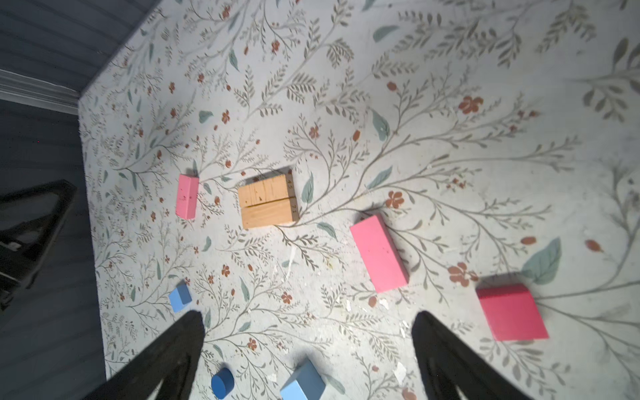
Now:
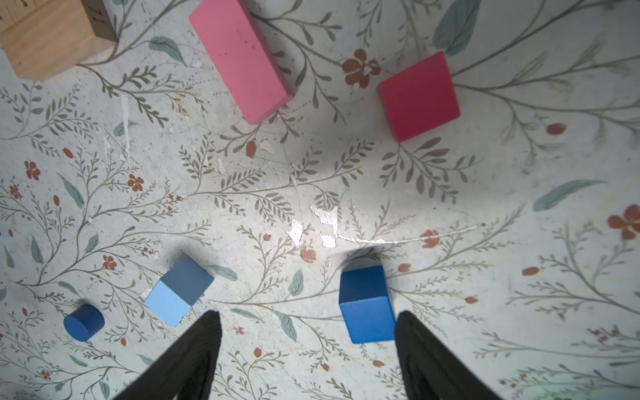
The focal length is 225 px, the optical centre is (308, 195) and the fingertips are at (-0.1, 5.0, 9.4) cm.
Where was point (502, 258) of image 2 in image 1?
out of view
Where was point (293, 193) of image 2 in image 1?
[401, 342]
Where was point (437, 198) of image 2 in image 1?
[534, 389]
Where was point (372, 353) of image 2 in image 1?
out of view
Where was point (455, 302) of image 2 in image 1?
out of view
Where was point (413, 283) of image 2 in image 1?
out of view
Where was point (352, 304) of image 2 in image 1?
out of view
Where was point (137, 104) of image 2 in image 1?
[301, 253]
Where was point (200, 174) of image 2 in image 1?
[332, 306]
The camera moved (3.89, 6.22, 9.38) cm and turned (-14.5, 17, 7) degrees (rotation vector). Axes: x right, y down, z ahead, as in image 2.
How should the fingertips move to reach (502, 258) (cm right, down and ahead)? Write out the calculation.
In image 1: out of view, so can't triangulate
Estimated depth ≈ 13.7 cm
Right of the camera ≈ 11.9 cm
Down from the camera ≈ 3.6 cm
Offset = (right, down, depth) − fingertips = (11.9, 3.6, 13.7) − (-0.1, 5.0, 9.4) = (12.0, -1.4, 4.3) cm
Between the fingers? no
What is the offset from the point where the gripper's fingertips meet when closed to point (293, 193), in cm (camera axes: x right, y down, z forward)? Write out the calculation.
In image 1: (401, 342)
Lens distortion: small, but non-square pixels can throw off triangulation
Estimated depth ≈ 15.2 cm
Right of the camera = (x − centre x) × depth ÷ focal length = (293 − 308) × 15.2 ÷ 225 = -1.0 cm
Down from the camera = (y − centre y) × depth ÷ focal length = (193 − 195) × 15.2 ÷ 225 = -0.1 cm
Offset = (right, down, depth) − fingertips = (-1.0, -0.1, 15.2) − (-0.1, 5.0, 9.4) = (-0.9, -5.1, 5.8) cm
Between the fingers? no
